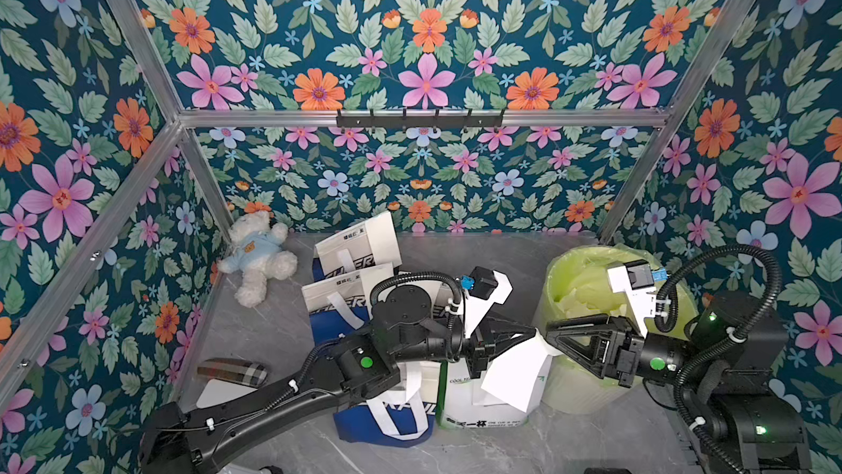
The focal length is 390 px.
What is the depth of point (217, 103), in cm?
93.7
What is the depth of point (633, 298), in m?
0.472
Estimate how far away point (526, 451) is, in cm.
83.2
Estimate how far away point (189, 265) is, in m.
1.050
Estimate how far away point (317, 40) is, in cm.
83.1
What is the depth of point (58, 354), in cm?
65.2
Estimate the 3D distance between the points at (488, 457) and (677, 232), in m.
0.712
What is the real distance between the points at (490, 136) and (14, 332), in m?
1.013
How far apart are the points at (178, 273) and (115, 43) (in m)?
0.512
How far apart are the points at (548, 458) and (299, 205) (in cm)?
92.5
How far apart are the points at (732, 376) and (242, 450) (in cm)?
53.8
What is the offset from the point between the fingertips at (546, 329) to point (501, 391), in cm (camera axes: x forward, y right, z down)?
3.6, -5.1, 9.4
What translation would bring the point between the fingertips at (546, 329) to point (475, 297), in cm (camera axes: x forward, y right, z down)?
-3.1, -10.1, -4.4
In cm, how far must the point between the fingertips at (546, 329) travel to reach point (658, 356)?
12.7
